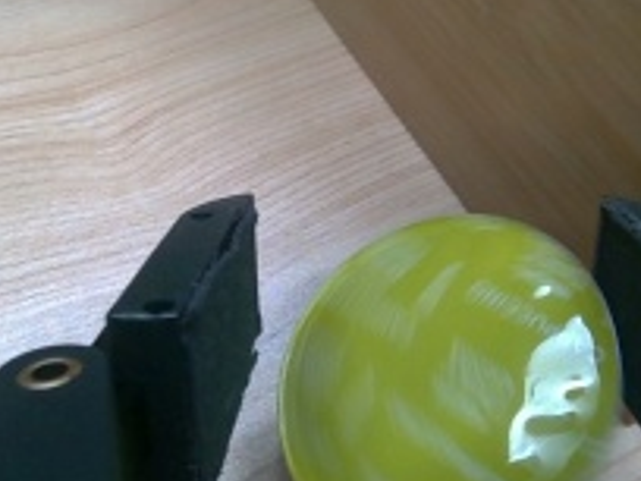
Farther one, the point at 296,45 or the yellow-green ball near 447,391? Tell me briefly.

It would be the point at 296,45.

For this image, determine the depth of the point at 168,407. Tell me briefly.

That's 7 centimeters.

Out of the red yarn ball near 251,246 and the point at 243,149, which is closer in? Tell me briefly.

The camera can't see the red yarn ball from here.

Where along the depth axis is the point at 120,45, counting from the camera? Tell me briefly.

That's 18 centimeters.

